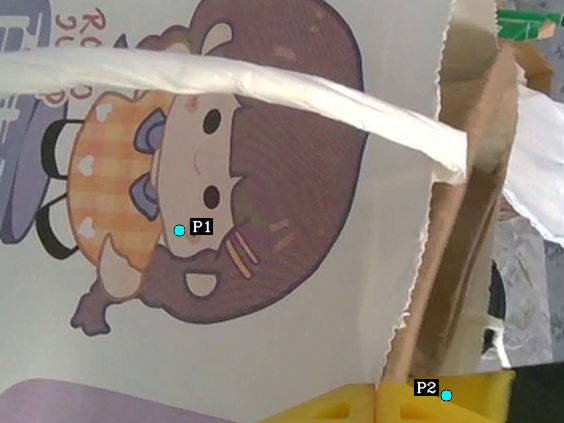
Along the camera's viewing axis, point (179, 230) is 12 centimeters out.
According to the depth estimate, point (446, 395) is 13 centimeters from the camera.
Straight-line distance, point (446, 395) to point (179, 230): 7 centimeters.
